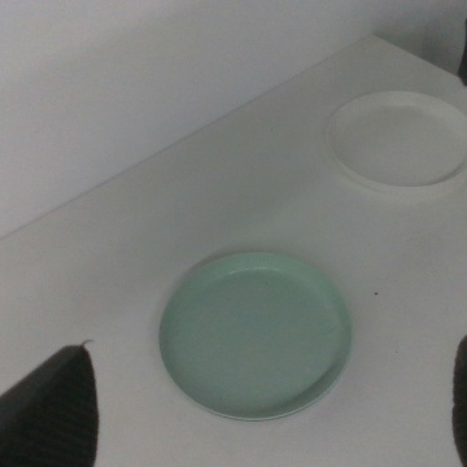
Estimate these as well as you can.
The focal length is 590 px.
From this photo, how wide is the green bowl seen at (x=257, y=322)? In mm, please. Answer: About 186 millimeters
